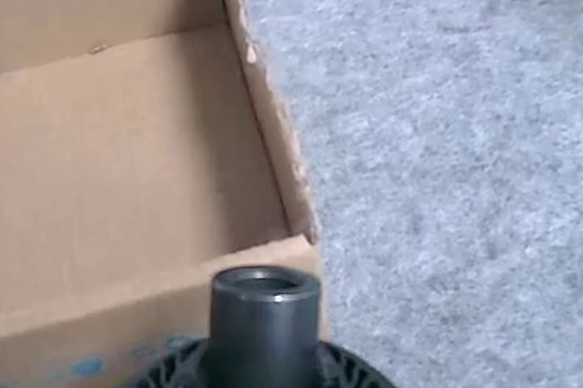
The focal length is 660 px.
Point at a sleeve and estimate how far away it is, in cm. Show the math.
Position in the image: (261, 319)
Opposite edges: (203, 379), (318, 381)
Apparent size = sqrt((318 - 203)^2 + (381 - 379)^2) = 115 px
Real size ≈ 2.0 cm
Distance = focal length * real size / apparent size = 660 * 2.0 / 115 = 11.5 cm
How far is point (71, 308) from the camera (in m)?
0.142
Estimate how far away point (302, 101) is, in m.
0.237
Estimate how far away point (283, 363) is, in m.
0.112
